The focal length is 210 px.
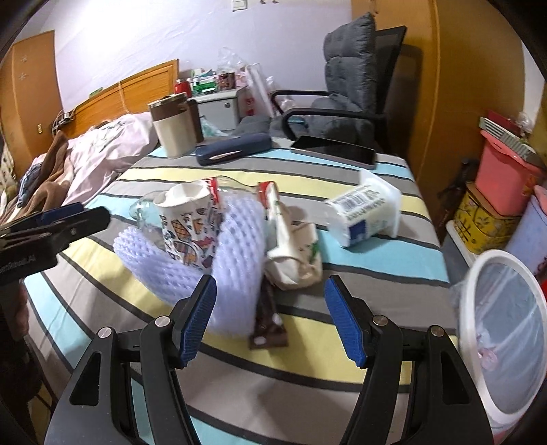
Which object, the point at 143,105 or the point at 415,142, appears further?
the point at 143,105

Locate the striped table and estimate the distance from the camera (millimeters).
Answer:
(319, 345), 132 millimeters

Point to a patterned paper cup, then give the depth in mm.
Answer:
(186, 219), 145 mm

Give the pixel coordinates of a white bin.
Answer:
(503,328)

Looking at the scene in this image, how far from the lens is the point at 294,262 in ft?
0.45

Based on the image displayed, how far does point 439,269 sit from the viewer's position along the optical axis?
0.16 metres

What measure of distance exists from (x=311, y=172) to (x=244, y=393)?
0.30m

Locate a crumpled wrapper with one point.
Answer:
(294, 250)

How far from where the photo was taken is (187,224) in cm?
14.6

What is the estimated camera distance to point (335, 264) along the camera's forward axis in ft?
0.60

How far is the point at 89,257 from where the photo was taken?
206mm

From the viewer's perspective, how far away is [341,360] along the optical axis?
12.1 cm

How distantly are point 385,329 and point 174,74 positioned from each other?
1393mm

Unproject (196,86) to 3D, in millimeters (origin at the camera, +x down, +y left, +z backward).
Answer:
(-679, 348, -814)

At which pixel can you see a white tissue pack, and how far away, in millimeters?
[366, 212], 169 millimeters

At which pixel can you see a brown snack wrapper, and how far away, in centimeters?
(268, 325), 13.1 centimeters

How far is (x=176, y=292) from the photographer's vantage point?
0.455 ft

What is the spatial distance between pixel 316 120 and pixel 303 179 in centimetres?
34.4

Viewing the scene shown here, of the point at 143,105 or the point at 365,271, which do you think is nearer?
the point at 365,271

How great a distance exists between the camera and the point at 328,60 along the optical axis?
563mm

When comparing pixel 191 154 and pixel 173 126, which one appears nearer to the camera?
pixel 173 126

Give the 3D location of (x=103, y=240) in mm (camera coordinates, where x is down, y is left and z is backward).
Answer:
(18, 232, -229)

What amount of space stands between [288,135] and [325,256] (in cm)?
34.4
